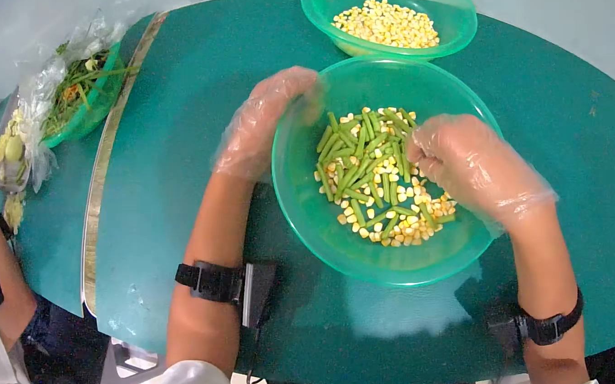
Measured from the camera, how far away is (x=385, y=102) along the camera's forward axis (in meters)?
0.331

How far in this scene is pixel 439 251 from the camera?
286mm

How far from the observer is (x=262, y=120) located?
0.828ft

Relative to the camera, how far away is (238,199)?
0.273m

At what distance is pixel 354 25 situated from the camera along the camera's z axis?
1.188 ft

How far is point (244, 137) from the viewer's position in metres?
0.260

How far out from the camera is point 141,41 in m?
0.428

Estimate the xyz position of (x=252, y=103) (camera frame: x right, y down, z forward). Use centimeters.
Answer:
(-5.3, -8.5, 25.4)

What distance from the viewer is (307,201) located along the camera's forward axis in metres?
0.309

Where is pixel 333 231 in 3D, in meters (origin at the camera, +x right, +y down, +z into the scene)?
(0.028, 0.043, 0.301)

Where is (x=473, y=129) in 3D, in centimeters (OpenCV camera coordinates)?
(13.6, -5.7, 20.1)

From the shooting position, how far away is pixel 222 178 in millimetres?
269
